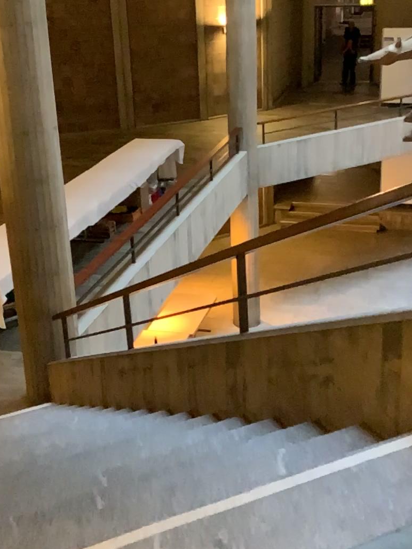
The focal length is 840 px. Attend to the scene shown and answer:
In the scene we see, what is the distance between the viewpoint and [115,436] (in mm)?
4105

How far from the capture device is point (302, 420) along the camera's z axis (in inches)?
136

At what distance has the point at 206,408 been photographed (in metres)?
4.27

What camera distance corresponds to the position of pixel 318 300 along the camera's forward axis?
3440mm

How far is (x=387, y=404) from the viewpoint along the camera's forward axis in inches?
114

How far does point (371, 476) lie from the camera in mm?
2492

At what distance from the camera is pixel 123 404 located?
493 cm

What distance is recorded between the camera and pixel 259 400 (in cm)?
379

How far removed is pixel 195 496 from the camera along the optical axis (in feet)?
8.45
